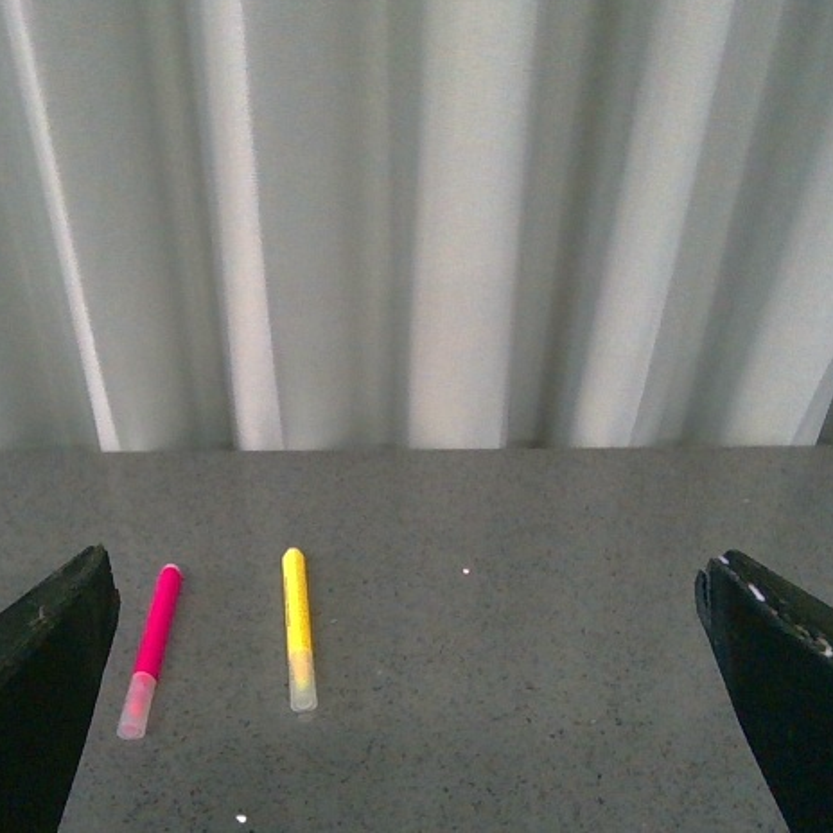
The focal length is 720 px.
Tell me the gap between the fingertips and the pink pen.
Right now, the pink pen is 38.0 cm from the gripper tips.
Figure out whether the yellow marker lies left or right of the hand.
In this image, the yellow marker sits on the gripper's left.
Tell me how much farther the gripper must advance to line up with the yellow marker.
Projected onto the approach axis, the distance from the fingertips to the yellow marker comes to 23.7 cm.
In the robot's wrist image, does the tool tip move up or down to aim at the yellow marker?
Aiming the end effector at the yellow marker requires, in the camera image, a move down.
